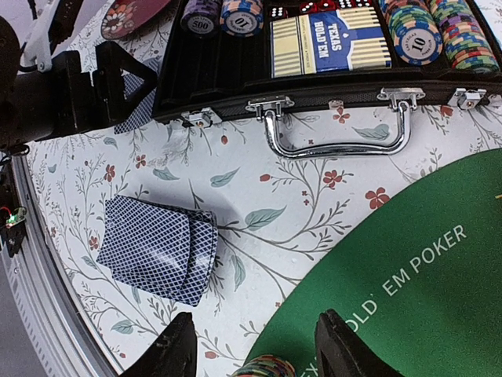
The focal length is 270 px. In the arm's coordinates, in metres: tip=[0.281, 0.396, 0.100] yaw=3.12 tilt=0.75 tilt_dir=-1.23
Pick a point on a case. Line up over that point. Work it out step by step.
Case: pixel (216, 78)
Going straight down, the gripper lands at: (295, 291)
Gap right in the image: about -0.051 m
Gap up in the image: about 0.167 m
Image right, in the arm's axes = (cos(yaw), sin(yaw)) = (cos(3.12), sin(3.12)) = (-1.000, 0.022)
Image up, in the arm's axes = (-sin(yaw), cos(yaw)) = (-0.022, -1.000)
Move = gap right * image right + gap up * image up = -0.051 * (-1.000, 0.022) + 0.167 * (-0.022, -1.000) = (0.047, -0.168) m
Target = tip + move = (0.281, 0.396) + (0.047, -0.168) = (0.328, 0.228) m
Length of the move = sqrt(0.047^2 + (-0.168)^2) = 0.174 m
Lined up before the move (within 0.02 m)? 0.174 >= 0.02, so no
